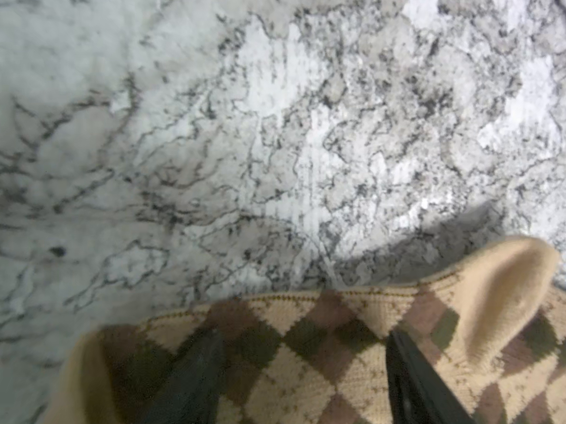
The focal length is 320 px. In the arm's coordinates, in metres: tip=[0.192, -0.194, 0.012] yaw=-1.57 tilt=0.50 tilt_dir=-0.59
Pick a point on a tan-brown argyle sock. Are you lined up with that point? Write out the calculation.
Tan-brown argyle sock: pixel (326, 369)
Where the gripper would land: (298, 346)
Gap right in the picture ≈ 0.009 m
Gap up in the picture ≈ -0.008 m
Picture right, in the arm's axes = (cos(yaw), sin(yaw)) = (cos(-1.57), sin(-1.57)) = (0.001, -1.000)
Picture up, in the arm's axes = (-sin(yaw), cos(yaw)) = (1.000, 0.001)
Move = gap right × picture right + gap up × picture up = 0.009 × (0.001, -1.000) + (-0.008) × (1.000, 0.001) = (-0.008, -0.009) m
Target = tip + move = (0.192, -0.194) + (-0.008, -0.009) = (0.184, -0.203) m
Length of the move = √((-0.008)² + (-0.009)²) = 0.012 m
Lined up (within 0.02 m)? 0.012 < 0.02, so yes
